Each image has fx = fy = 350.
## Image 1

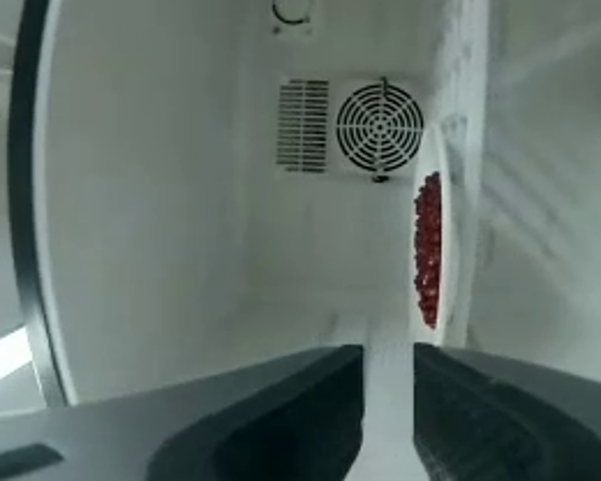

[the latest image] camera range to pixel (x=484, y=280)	11.7 inches
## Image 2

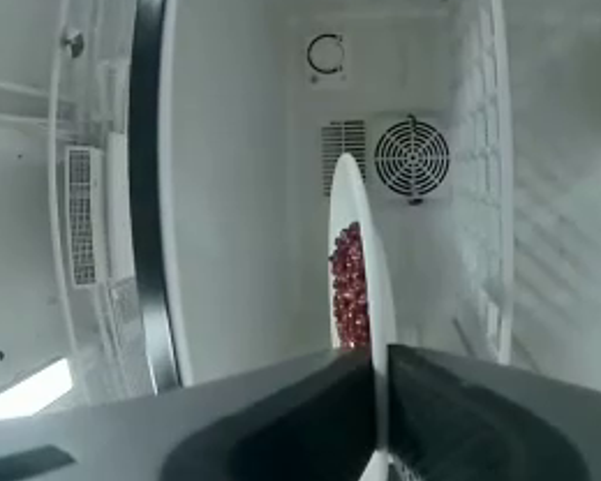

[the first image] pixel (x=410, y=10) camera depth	10.1 inches
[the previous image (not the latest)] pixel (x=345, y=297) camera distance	13.3 inches
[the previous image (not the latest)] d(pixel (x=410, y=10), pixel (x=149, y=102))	9.0 inches
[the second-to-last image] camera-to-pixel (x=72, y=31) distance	5.5 inches
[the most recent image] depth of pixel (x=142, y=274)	8.0 inches
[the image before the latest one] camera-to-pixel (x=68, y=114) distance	6.0 inches
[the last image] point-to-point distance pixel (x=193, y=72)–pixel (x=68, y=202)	86.1 inches
